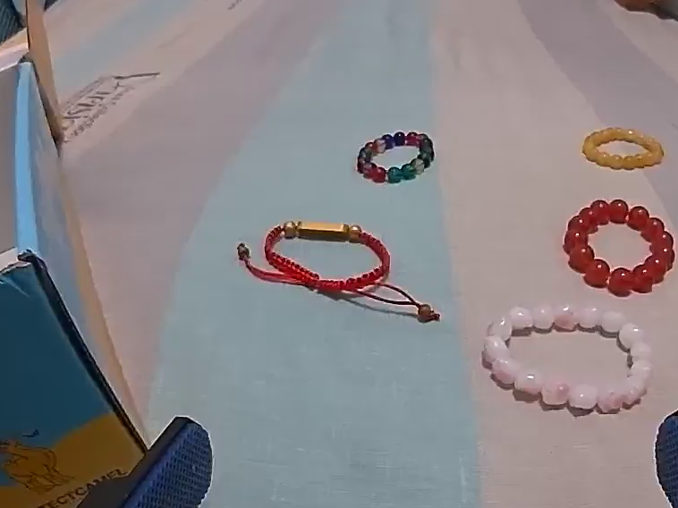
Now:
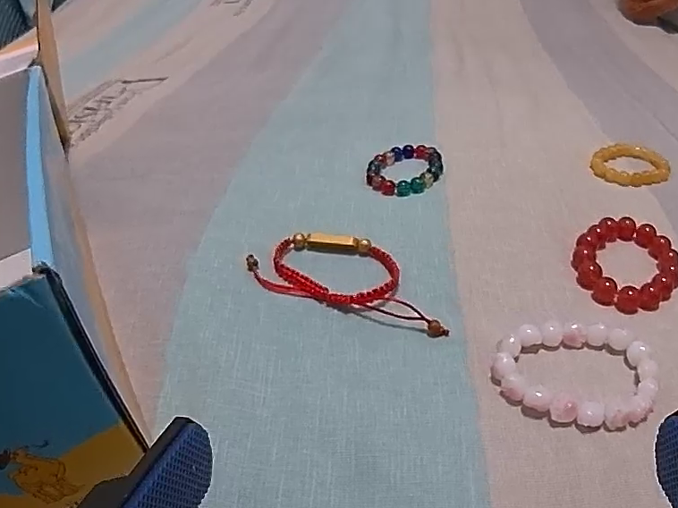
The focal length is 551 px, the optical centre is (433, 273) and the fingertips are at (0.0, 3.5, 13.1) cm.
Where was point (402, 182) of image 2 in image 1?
[393, 169]
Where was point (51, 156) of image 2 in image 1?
[41, 150]
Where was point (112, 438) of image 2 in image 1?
[102, 428]
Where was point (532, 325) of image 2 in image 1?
[523, 307]
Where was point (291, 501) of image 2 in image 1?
[286, 494]
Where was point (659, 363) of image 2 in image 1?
[653, 345]
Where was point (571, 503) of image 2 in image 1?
[565, 488]
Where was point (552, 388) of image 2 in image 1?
[544, 371]
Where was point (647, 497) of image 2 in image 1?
[642, 483]
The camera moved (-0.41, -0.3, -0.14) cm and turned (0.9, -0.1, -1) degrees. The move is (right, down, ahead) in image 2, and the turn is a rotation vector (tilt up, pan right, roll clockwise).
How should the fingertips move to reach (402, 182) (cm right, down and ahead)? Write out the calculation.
In image 1: (393, 169)
Lens distortion: small
Without the rotation = (393, 169) rotated by (-0.9, 0.1, 1) degrees = (396, 177)
Shift in x = 396 - 402 = -6 px, too small to triangulate
Depth ≈ 35.5 cm
Right of the camera = (x - centre x) × depth / focal length = (402 - 433) × 35.5 / 551 = -2.0 cm
Down from the camera = (y - centre y) × depth / focal length = (182 - 273) × 35.5 / 551 = -5.9 cm
From the fingertips = (right, down, depth) - fingertips = (-2.0, -5.9, 35.5) - (0.0, 3.5, 13.1) = (-2.0, -9.4, 22.4) cm
Would closing now pinch that exact spot? no
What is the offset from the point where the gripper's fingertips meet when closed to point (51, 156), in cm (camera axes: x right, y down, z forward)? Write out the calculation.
In image 1: (41, 150)
Lens distortion: too large to triangulate
Depth ≈ 20.2 cm
Right of the camera ≈ -17.4 cm
Down from the camera ≈ -5.4 cm
From the fingertips = (right, down, depth) - fingertips = (-17.4, -5.4, 20.2) - (0.0, 3.5, 13.1) = (-17.4, -8.9, 7.1) cm
Would closing now pinch that exact spot? no
